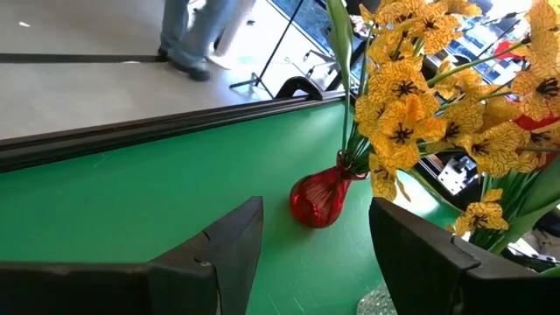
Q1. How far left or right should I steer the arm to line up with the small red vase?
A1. Right by 31 mm

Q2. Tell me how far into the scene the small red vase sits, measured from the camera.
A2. ~336 mm

